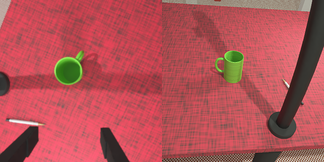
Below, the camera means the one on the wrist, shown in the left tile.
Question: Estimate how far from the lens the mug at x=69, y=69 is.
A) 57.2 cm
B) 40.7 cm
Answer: B)

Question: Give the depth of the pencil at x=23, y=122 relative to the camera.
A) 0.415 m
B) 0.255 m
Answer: A)

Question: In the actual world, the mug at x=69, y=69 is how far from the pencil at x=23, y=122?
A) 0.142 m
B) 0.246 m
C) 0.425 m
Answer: B)

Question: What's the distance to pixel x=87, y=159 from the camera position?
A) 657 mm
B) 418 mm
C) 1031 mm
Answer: B)

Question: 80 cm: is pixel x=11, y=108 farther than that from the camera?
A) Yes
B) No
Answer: B)

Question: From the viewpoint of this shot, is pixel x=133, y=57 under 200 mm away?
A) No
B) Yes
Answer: A)

